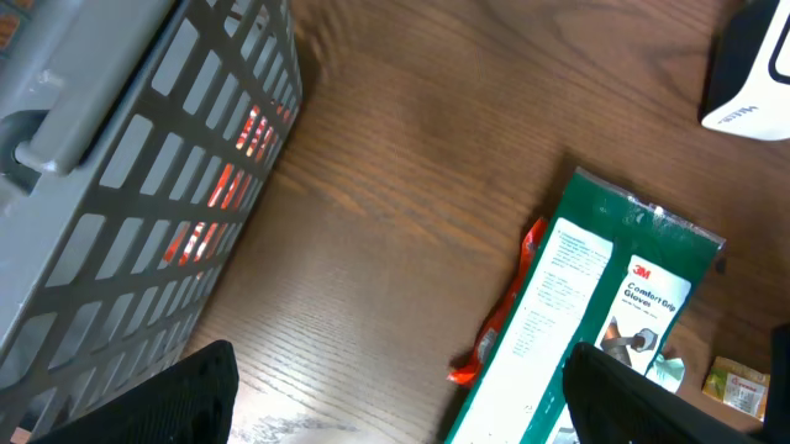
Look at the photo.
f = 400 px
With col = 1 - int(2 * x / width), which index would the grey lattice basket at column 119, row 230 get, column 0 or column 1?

column 1

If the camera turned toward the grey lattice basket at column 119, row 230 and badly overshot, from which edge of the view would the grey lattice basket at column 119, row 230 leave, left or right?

right

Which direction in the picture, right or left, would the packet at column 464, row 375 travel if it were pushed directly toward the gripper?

left

